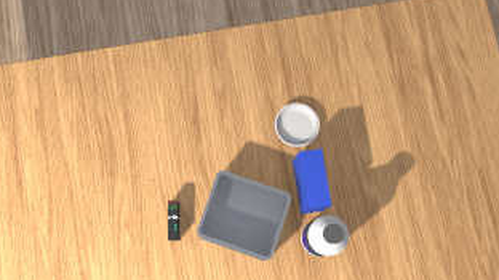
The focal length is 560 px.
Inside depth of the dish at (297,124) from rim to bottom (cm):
1.3 cm
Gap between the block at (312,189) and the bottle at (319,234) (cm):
1.5 cm
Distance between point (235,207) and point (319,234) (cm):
17.5 cm
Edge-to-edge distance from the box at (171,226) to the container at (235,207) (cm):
3.3 cm
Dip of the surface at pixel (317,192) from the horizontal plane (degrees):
0 degrees
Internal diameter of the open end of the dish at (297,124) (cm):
7.3 cm
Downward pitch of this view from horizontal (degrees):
77 degrees
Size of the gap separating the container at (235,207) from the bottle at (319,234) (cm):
3.9 cm
